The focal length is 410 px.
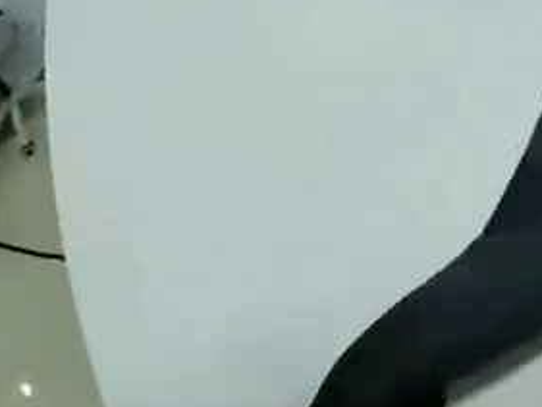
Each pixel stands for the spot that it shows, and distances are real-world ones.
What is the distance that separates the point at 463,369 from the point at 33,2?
1951 mm

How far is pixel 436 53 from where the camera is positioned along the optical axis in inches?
9.14

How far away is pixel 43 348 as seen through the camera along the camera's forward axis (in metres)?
1.090

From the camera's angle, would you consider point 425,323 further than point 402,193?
No

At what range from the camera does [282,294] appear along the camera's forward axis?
18.5 cm

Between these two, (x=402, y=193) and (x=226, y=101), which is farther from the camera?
(x=226, y=101)

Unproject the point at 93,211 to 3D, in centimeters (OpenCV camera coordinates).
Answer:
(-11.3, 0.2, 24.4)

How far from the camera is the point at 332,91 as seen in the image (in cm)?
23.6

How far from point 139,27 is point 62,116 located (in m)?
0.106

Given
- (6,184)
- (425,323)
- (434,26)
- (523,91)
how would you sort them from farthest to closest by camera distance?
(6,184) > (434,26) > (523,91) > (425,323)

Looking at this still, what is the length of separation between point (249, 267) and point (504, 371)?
0.420 ft

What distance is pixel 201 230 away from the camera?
21.4cm

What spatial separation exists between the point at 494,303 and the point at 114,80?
0.305m

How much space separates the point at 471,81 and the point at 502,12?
0.284 ft

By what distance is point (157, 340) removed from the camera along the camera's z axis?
0.627 ft

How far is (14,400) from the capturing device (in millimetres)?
1032

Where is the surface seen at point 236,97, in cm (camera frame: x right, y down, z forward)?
(-2.2, -6.8, 25.4)

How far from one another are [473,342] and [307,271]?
8.3 centimetres

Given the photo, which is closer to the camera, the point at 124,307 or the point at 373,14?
the point at 124,307

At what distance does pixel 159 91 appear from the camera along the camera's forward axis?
0.280 meters

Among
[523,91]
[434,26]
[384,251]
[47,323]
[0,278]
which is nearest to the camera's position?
[384,251]

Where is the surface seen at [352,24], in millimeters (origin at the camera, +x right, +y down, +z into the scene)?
(54, -127, 263)

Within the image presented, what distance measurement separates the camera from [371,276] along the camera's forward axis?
17.8 centimetres
